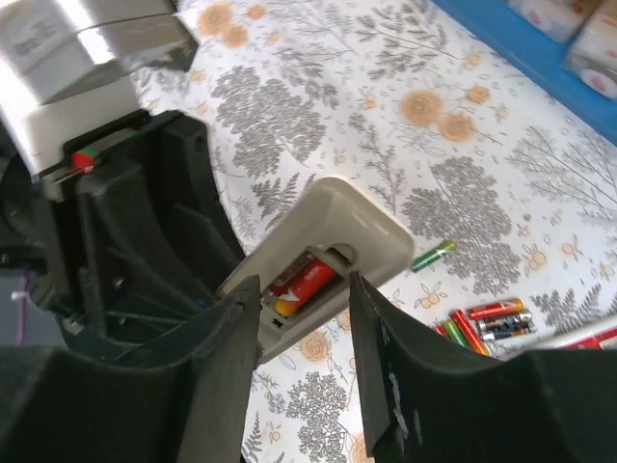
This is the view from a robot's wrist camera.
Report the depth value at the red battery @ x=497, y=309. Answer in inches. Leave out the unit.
12.5
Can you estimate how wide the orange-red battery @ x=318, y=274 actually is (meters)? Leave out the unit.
0.010
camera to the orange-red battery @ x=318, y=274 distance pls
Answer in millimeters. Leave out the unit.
154
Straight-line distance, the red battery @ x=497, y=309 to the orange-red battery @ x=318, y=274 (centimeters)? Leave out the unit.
23.0
